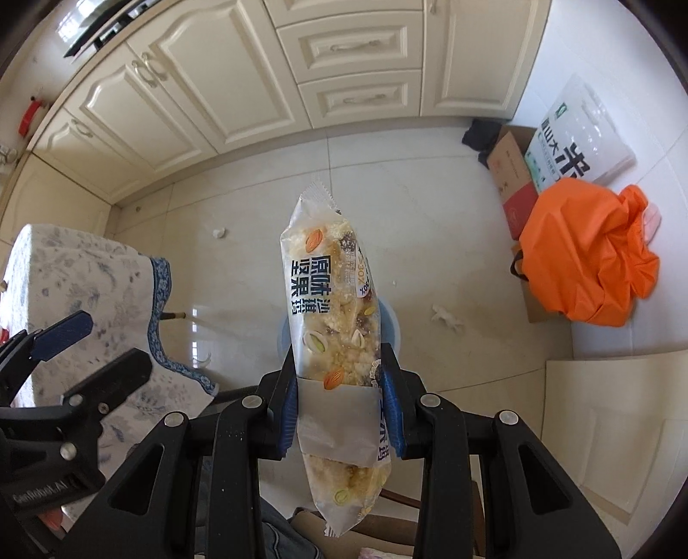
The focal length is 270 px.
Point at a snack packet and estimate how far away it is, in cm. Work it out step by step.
Pixel: (333, 311)
Edges: (295, 362), (379, 355)
Size in pixels = √((379 - 295)² + (362 - 355)²) = 84 px
Actual size ≈ 3.4 cm
Depth = focal length × actual size / size in pixels = 270 × 3.4 / 84 = 10.9 cm
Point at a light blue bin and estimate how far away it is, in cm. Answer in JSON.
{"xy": [390, 323], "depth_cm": 49.2}
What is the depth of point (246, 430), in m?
0.065
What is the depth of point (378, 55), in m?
0.555
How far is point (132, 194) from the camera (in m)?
1.029
